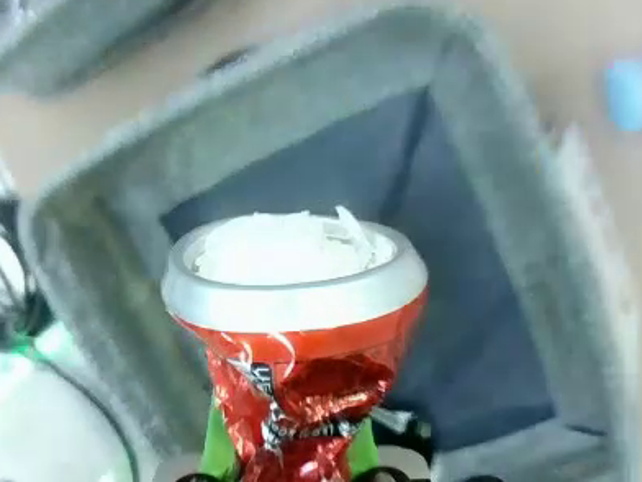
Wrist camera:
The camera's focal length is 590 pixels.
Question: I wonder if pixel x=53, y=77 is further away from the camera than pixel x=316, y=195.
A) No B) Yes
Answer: A)

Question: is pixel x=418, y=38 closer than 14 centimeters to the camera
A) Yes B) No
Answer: B)

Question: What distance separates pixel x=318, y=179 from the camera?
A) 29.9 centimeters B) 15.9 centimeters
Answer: A)

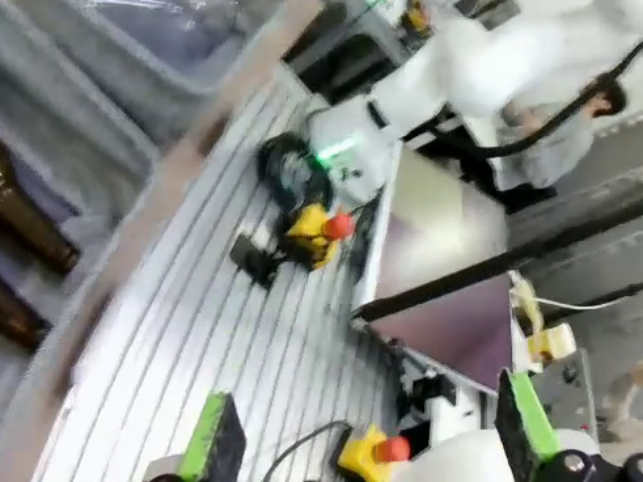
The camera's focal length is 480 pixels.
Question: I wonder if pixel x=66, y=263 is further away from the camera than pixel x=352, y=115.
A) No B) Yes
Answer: A)

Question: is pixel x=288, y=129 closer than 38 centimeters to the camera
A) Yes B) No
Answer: B)

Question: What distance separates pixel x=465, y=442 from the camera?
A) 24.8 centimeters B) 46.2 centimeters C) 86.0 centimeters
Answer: A)

